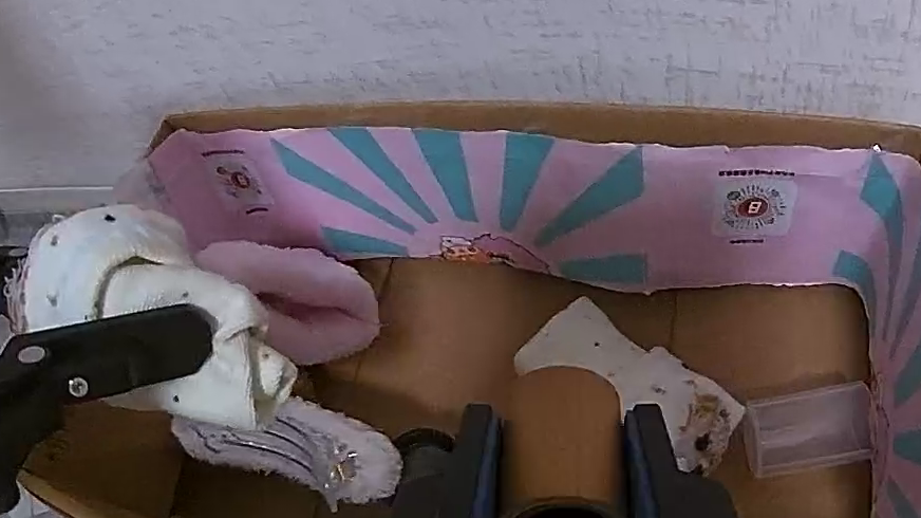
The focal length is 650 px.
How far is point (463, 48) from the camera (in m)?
0.219
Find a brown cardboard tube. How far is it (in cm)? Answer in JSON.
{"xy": [562, 448], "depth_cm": 10.9}
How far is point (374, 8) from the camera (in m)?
0.209
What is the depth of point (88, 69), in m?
0.256
